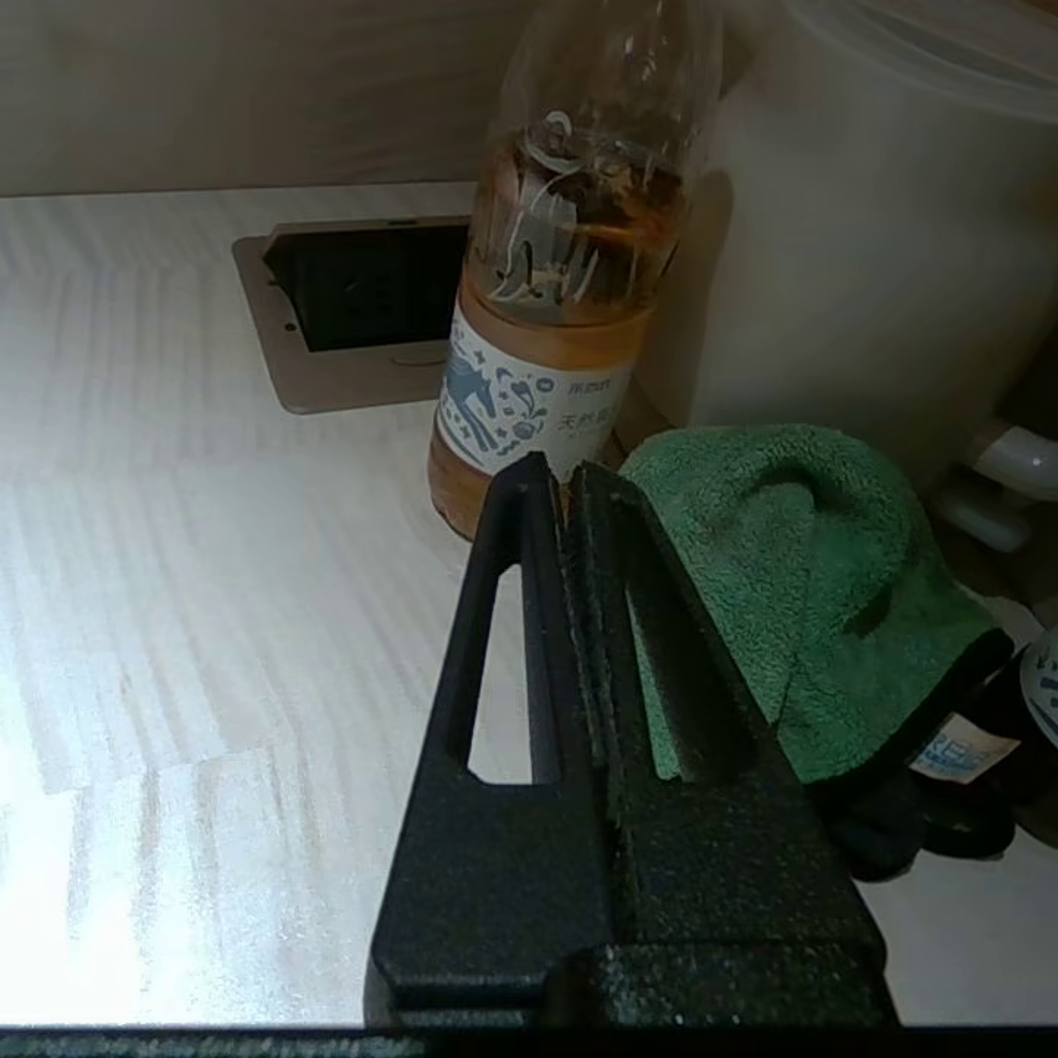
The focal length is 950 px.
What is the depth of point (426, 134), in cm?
50.6
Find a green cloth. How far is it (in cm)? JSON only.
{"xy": [817, 587], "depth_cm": 29.6}
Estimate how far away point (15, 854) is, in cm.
25.9
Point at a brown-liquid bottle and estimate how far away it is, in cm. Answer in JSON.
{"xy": [566, 296], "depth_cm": 29.1}
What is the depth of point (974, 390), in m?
0.320
